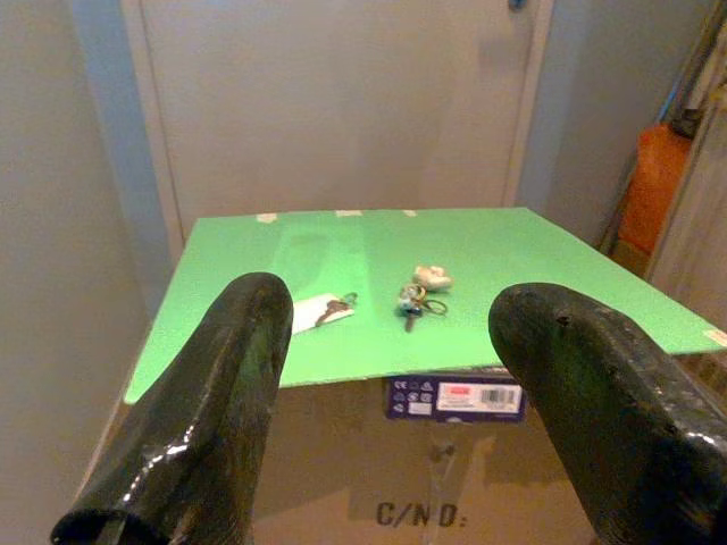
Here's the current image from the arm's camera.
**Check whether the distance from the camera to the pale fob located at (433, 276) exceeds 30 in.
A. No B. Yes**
A

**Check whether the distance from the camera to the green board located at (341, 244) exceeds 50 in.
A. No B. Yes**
A

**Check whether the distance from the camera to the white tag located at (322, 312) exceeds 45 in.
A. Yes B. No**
B

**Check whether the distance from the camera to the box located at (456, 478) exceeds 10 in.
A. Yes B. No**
A

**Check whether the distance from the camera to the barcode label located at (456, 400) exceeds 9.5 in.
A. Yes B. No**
A

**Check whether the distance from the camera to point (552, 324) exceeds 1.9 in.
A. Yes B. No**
A

